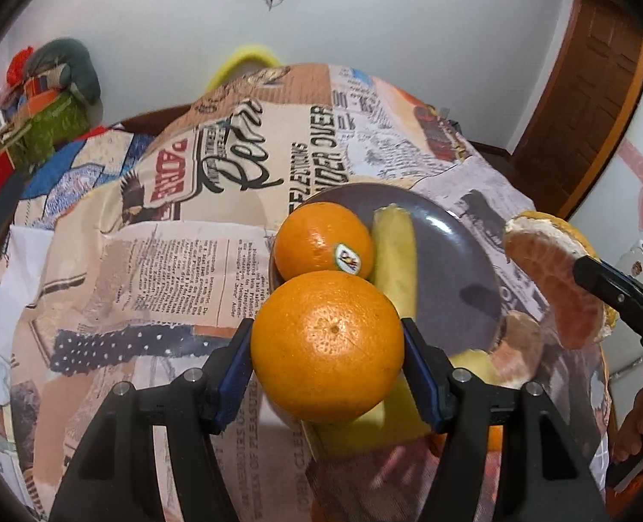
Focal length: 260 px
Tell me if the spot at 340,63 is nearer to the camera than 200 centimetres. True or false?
True

